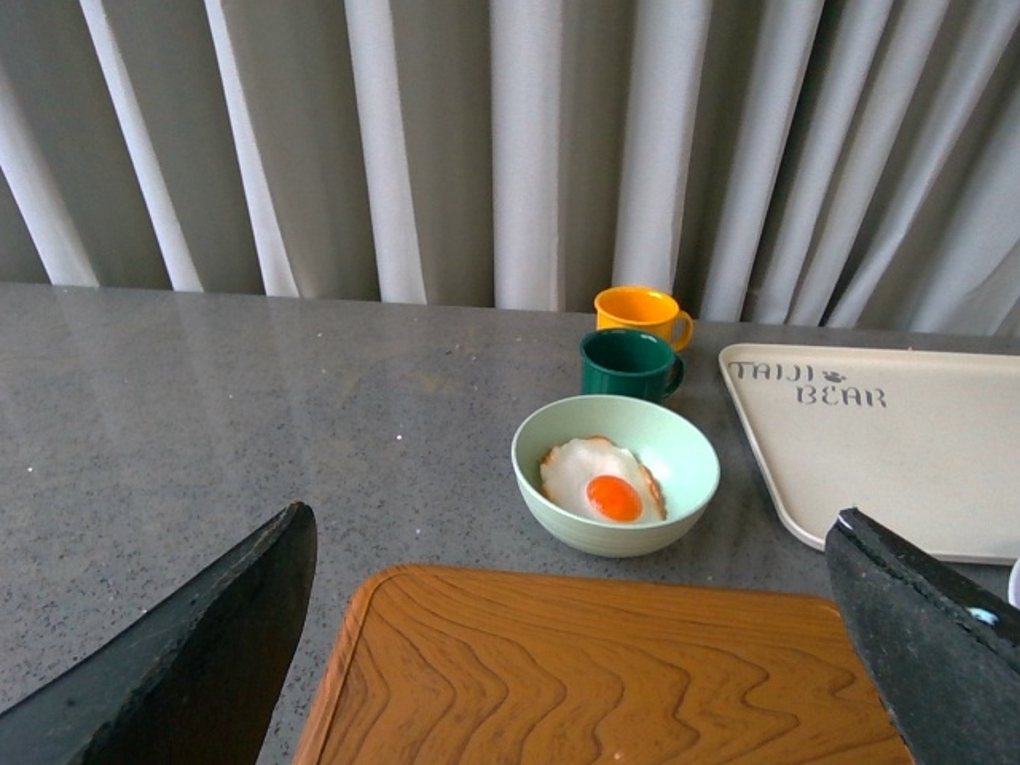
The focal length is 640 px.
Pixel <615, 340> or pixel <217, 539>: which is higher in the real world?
pixel <615, 340>
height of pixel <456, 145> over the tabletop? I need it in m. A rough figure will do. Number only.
0.17
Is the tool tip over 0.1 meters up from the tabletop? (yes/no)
yes
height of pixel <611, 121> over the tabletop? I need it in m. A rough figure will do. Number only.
0.20
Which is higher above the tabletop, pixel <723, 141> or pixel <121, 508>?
pixel <723, 141>
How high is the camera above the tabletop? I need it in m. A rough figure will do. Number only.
0.31
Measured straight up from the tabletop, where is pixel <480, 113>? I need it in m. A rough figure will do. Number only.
0.20
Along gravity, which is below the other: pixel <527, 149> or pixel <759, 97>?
pixel <527, 149>
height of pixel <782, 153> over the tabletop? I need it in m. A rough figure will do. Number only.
0.18
